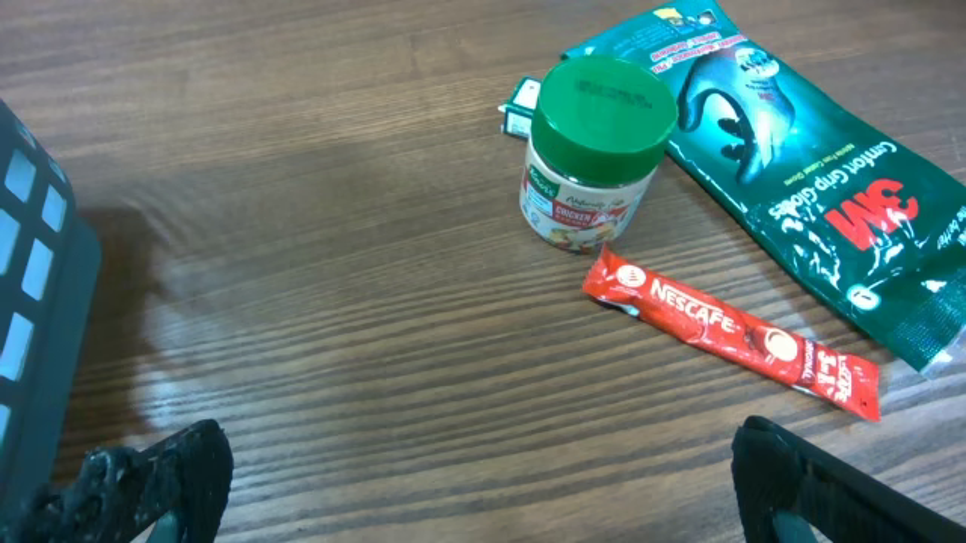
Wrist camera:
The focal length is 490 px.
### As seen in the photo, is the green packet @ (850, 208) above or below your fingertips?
above

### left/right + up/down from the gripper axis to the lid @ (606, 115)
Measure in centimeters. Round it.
right by 6, up by 4

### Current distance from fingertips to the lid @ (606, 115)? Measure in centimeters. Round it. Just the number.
17

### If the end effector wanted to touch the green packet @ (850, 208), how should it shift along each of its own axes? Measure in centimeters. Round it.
right by 22, down by 2, forward by 21

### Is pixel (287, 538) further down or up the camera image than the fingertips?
down

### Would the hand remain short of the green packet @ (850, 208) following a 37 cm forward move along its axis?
nope

